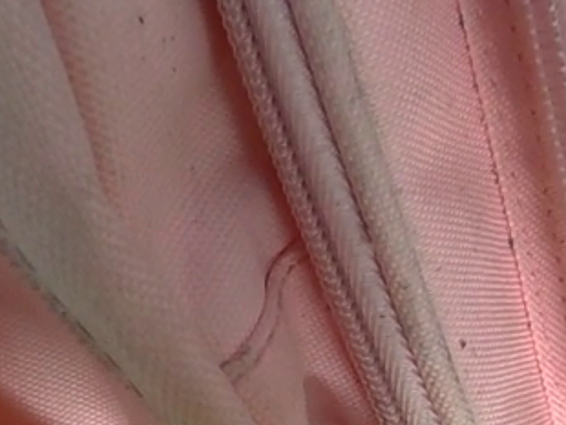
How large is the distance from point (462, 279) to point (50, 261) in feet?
0.186

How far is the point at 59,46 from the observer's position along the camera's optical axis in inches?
2.97

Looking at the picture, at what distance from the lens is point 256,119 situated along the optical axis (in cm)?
9.4

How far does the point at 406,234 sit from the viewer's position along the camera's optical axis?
0.095 meters

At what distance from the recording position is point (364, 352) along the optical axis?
97mm

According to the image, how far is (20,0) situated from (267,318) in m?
0.048

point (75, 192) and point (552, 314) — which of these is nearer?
point (75, 192)

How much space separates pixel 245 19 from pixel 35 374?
0.050 metres

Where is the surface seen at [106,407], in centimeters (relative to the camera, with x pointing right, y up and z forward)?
(-2.3, -2.5, 9.0)

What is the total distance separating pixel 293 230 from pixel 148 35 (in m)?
0.031

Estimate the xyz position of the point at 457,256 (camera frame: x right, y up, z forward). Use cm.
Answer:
(2.5, -0.6, 10.0)

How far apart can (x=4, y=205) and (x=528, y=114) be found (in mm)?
69

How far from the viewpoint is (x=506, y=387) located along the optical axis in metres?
0.106

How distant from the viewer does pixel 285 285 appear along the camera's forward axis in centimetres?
9.8

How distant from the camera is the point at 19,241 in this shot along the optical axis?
7.3cm

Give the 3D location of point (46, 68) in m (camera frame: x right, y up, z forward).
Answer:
(-0.023, 0.014, 0.073)

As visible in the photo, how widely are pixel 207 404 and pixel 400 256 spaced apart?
0.109 ft

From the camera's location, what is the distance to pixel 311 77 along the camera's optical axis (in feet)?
0.289

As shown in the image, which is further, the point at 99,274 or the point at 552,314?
the point at 552,314

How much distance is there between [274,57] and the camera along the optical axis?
0.086 meters
